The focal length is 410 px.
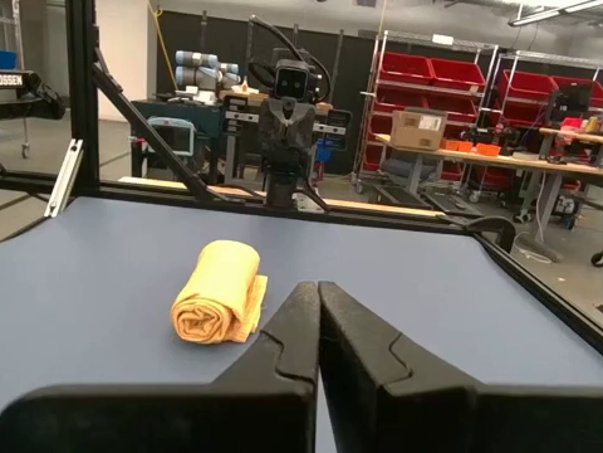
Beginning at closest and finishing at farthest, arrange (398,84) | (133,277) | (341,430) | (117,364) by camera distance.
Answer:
(341,430), (117,364), (133,277), (398,84)

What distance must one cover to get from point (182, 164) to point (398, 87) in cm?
370.3

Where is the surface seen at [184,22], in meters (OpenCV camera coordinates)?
(-1.053, -1.821, 3.557)

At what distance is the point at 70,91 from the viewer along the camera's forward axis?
663 mm

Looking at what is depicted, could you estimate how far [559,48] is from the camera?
4.342 m

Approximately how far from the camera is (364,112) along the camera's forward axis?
409.0cm

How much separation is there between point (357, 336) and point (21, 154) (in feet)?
12.988

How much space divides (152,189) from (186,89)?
2101 mm

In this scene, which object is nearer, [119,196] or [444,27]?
[119,196]

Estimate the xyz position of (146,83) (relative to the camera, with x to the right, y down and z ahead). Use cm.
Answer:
(-157.5, -144.3, 401.7)

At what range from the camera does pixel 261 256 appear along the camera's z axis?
0.576 m

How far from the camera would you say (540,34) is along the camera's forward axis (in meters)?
4.316

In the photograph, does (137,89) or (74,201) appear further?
(137,89)

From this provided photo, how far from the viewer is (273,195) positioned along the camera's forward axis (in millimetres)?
749

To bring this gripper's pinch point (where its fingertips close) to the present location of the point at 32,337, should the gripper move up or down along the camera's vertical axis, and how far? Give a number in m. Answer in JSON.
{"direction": "down", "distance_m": 0.080}

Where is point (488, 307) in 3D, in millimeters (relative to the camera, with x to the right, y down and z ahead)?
(234, 102, 522)

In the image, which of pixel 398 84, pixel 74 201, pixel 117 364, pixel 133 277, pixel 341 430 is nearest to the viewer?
pixel 341 430

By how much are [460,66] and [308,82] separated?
4004 mm

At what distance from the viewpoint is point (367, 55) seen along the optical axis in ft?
13.158

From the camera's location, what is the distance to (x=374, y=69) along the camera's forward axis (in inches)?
157.64

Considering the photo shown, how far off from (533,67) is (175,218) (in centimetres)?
463.8

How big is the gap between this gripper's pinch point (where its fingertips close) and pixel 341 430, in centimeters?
3.7

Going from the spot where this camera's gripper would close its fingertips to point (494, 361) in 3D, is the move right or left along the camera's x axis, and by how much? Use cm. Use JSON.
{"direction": "right", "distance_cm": 18.8}

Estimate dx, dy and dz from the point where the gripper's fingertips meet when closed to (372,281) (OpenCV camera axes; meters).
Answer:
(0.089, 0.054, 0.437)

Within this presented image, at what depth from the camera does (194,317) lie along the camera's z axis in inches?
14.19

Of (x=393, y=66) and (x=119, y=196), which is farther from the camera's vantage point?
(x=393, y=66)

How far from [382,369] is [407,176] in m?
3.342
